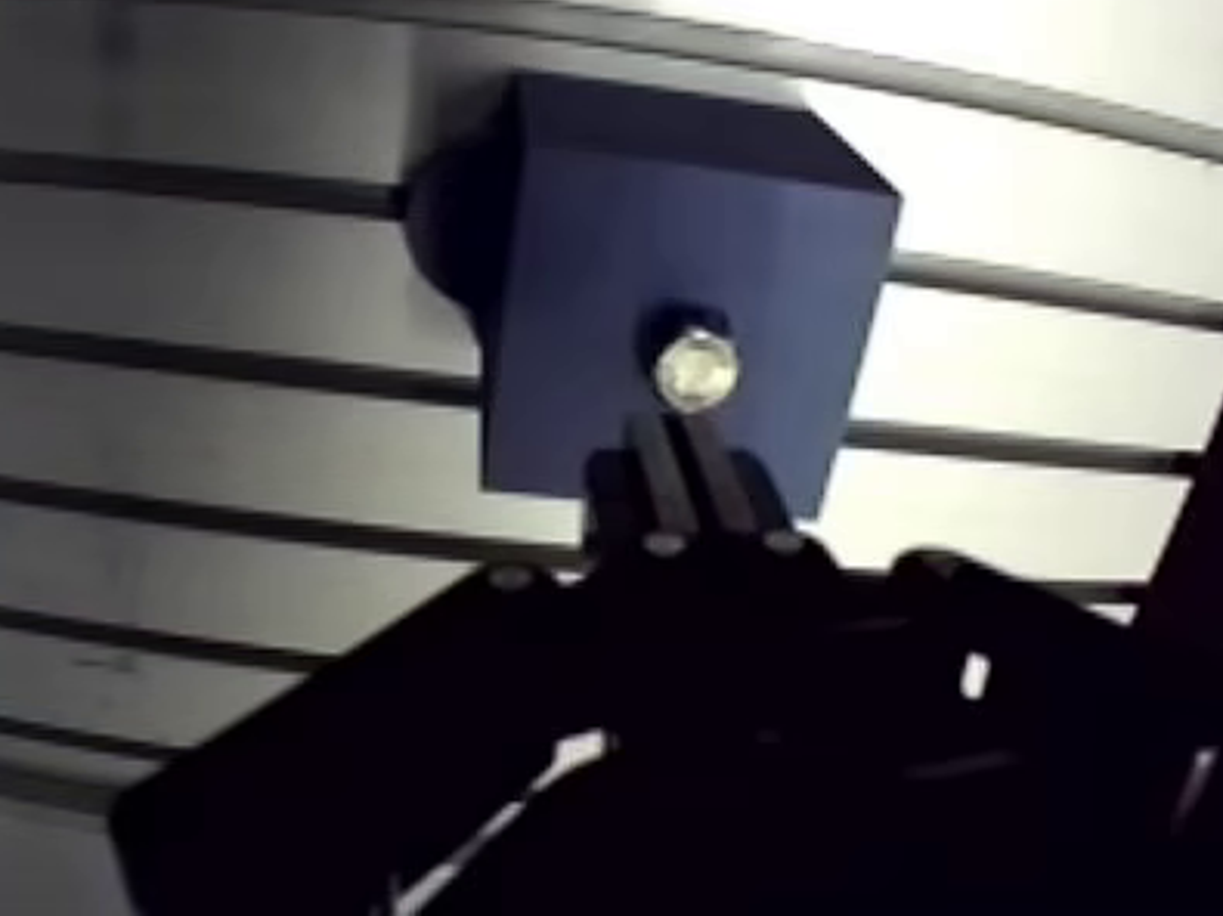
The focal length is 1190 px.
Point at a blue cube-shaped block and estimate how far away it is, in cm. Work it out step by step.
Position in the image: (701, 202)
Endpoints: (505, 281), (872, 311)
Size in the image = sqrt((872 - 505)^2 + (311 - 281)^2) = 368 px
Real size ≈ 7.3 cm
Distance from the camera = focal length * real size / size in the image = 1190 * 7.3 / 368 = 23.6 cm
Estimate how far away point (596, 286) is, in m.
0.225
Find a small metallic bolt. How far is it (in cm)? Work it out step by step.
Position in the image: (701, 360)
Endpoints: (654, 369), (738, 369)
Size in the image = 738 - 654 = 84 px
Real size ≈ 1.6 cm
Distance from the camera = focal length * real size / size in the image = 1190 * 1.6 / 84 = 22.7 cm
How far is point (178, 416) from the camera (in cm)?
32.1
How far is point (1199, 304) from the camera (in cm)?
30.6
